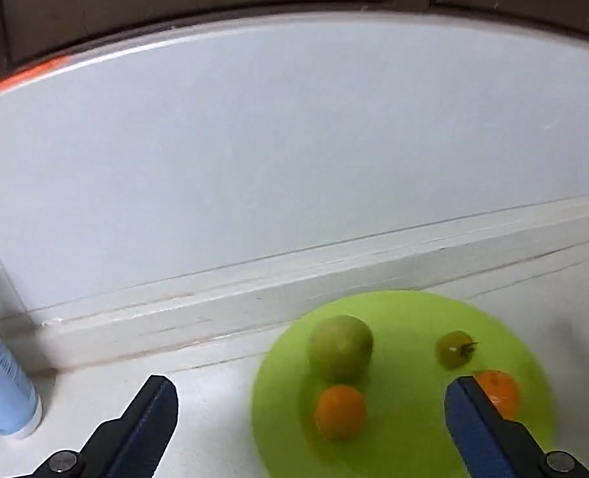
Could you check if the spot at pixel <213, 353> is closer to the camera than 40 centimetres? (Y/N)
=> Y
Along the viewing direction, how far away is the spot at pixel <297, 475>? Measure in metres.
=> 0.216 metres
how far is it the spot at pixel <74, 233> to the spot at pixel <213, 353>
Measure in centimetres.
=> 15.6 centimetres
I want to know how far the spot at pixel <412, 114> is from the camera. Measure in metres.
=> 0.306 metres
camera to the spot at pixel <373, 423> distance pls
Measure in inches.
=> 10.1 inches
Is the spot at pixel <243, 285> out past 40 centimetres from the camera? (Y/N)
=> N
